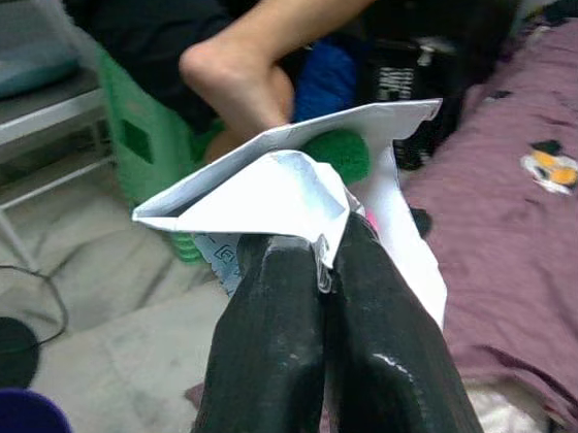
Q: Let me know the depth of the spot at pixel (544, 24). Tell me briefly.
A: Around 42.7 in.
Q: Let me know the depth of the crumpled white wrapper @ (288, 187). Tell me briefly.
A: Around 3.6 in.
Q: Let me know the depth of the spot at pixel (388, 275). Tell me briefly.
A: Around 2.6 in.
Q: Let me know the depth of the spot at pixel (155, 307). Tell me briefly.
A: Around 39.5 in.
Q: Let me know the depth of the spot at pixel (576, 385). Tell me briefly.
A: Around 15.3 in.
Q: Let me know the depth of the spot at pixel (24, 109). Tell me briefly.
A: Around 37.3 in.
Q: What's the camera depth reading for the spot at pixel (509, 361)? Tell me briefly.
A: I'd estimate 13.8 in.
